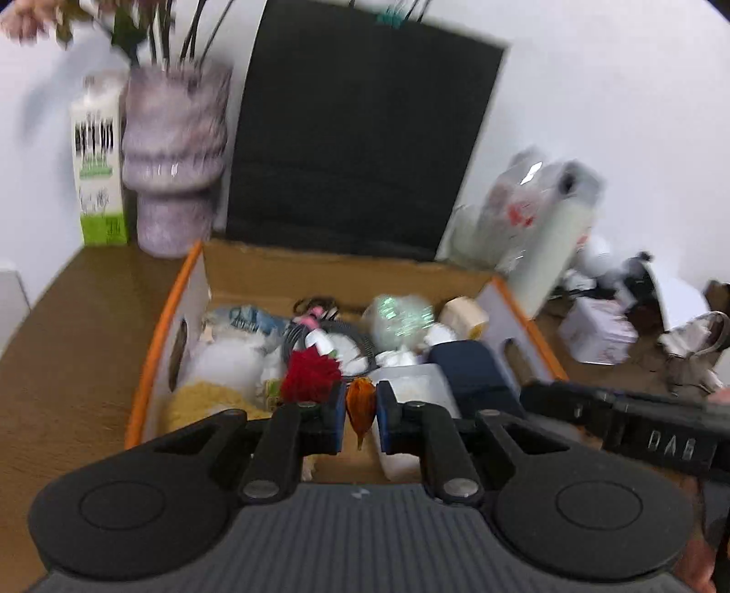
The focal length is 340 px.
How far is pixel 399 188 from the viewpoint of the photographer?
0.357 m

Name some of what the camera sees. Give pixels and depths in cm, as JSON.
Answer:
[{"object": "box", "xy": [347, 269], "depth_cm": 34.2}, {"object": "milk carton", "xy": [97, 169], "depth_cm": 29.9}, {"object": "black paper bag", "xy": [361, 137], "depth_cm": 32.2}, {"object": "brown wooden table", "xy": [78, 347], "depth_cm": 24.4}]

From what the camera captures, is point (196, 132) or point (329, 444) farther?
point (196, 132)

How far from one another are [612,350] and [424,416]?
1.527 ft

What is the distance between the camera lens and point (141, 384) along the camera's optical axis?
0.170 m

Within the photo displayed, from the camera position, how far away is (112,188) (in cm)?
32.3

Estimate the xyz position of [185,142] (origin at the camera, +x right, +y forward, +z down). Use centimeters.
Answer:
(-18.4, 29.0, -17.0)

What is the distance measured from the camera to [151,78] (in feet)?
0.762

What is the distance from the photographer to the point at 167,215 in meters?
0.345

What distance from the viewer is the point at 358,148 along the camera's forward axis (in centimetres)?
32.9

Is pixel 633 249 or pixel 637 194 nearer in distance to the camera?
pixel 637 194

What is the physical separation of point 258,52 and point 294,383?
30.7 centimetres

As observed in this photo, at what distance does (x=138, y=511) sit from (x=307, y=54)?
1.175 ft

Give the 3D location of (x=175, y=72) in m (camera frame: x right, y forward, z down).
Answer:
(-0.181, 0.236, -0.227)

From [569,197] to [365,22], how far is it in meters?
0.301

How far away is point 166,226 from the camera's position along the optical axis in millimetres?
353

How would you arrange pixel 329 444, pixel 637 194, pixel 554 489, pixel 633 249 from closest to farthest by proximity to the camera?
pixel 554 489 < pixel 329 444 < pixel 637 194 < pixel 633 249

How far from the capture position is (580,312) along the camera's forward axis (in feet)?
1.366
